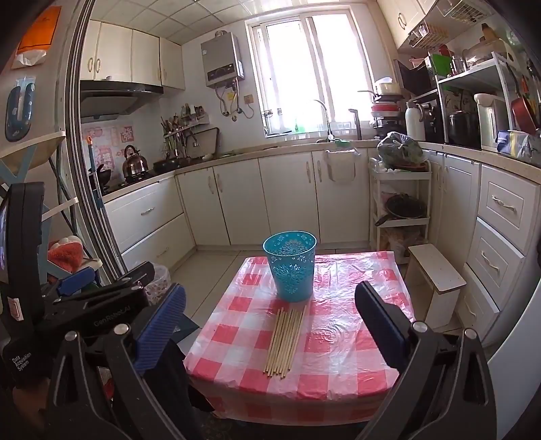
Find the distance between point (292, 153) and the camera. 131.4 cm
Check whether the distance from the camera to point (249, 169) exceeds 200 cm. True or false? false
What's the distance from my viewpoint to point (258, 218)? 157.9 cm
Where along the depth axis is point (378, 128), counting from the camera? 140.5 cm
